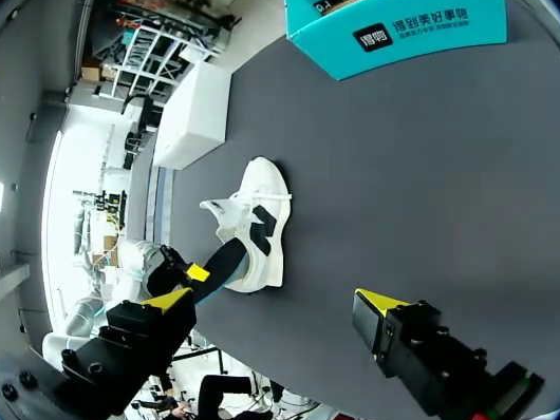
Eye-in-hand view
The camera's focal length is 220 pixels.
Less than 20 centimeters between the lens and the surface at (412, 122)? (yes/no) No
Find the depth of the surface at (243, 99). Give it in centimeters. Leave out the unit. 63.6
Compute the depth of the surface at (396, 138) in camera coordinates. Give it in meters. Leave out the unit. 0.316
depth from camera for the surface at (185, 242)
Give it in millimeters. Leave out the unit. 829
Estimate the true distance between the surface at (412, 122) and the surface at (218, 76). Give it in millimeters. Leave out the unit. 666
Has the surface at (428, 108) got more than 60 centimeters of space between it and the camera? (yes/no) No
